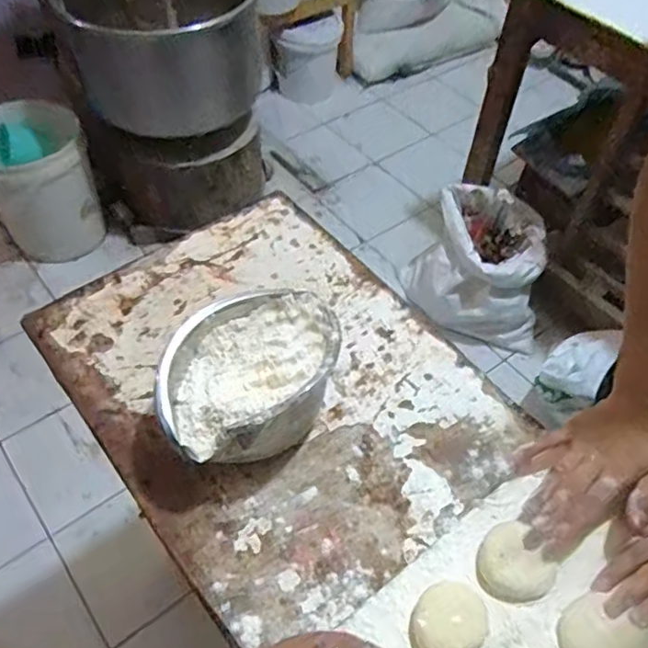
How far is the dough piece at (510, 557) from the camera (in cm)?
55.3
